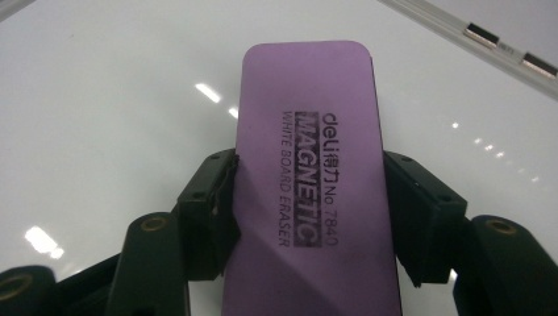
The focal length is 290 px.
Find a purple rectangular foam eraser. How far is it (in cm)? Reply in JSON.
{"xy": [311, 266], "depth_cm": 7.5}
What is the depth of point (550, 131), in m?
0.143
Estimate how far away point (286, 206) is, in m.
0.081
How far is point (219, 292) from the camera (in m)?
0.108
